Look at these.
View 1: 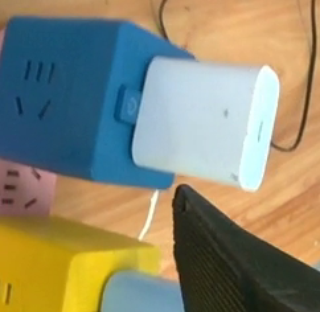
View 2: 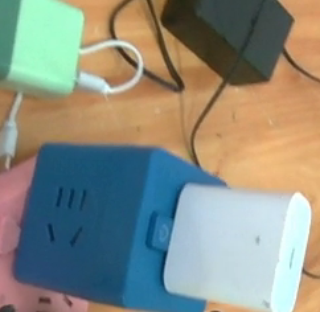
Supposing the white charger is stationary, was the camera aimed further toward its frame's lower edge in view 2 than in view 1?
no

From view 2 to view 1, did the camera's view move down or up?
down

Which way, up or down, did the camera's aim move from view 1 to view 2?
up

